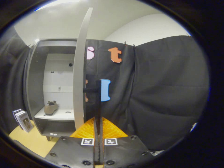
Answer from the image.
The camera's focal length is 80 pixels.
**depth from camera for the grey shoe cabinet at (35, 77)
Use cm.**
around 34.2 cm

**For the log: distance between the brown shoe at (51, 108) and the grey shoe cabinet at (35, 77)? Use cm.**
around 29.3 cm

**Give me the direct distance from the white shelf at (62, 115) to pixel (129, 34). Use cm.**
around 196.8 cm

